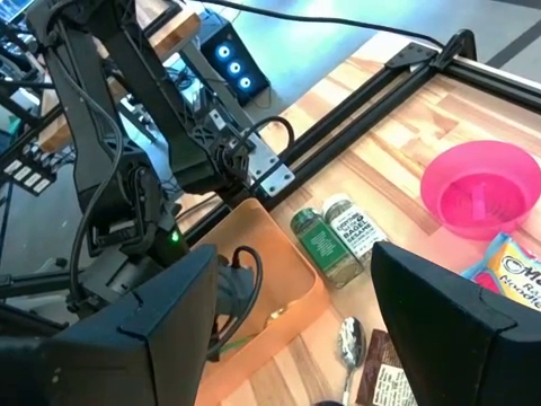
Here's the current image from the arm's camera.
To point right at the brown food wrapper @ (x=383, y=390), I need to shift 10.8cm to the right and 25.5cm down.
The brown food wrapper @ (x=383, y=390) has a depth from the camera of 37.1cm.
In the plane at right angles to the fingers, the tool must move to align with the shiny metal spoon @ (x=351, y=342) by 8.0cm to the right and 22.7cm down.
Looking down the gripper's axis, the fingertips are behind the shiny metal spoon @ (x=351, y=342) by 22.2cm.
